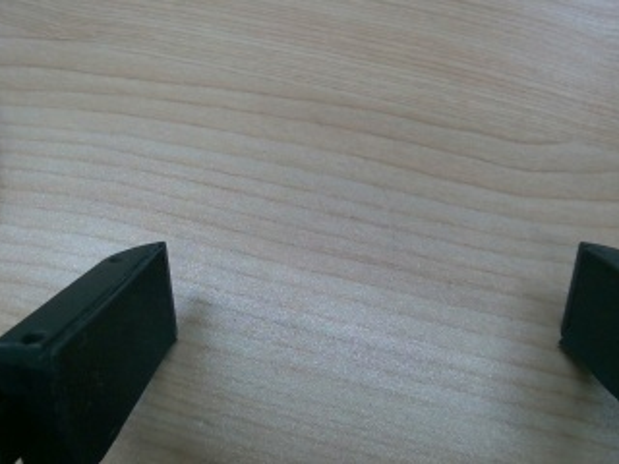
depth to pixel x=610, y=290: 7 cm.
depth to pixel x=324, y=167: 12 cm.
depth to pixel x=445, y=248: 10 cm.
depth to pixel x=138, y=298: 7 cm.
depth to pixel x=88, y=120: 13 cm.
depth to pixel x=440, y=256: 10 cm.
